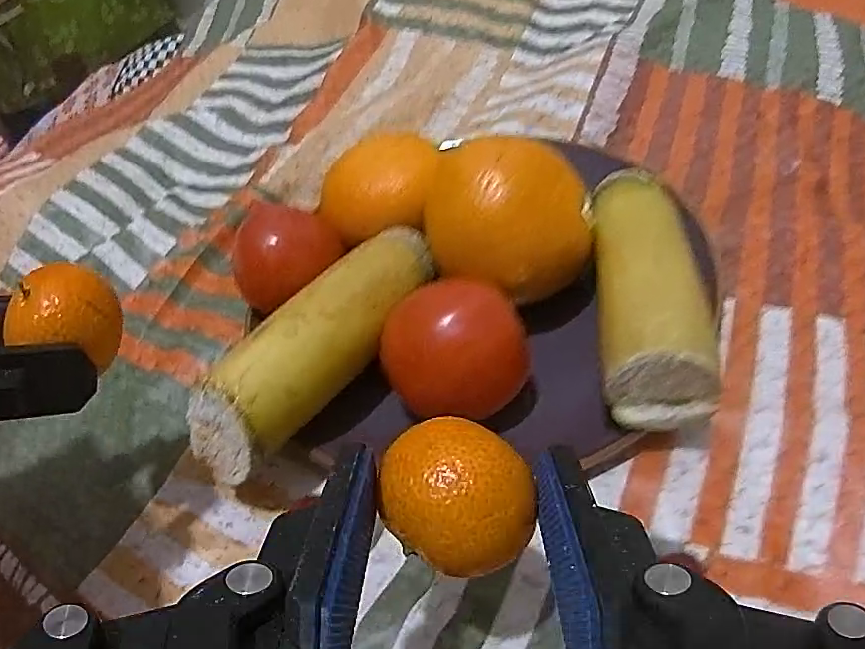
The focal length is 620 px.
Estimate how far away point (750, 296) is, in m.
0.23
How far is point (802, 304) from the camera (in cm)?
22.3
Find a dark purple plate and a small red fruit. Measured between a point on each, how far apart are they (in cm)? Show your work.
Dark purple plate: pixel (559, 408), depth ~ 21.3 cm
Small red fruit: pixel (454, 344), depth ~ 19.0 cm
Gap in the image plane ~ 4.4 cm
Depth gap = 21.3 - 19.0 = 2.3 cm
Straight-line distance = sqrt(gap in the image plane**2 + depth gap**2) = sqrt(4.4**2 + 2.3**2) = 5.0 cm
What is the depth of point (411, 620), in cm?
16.7
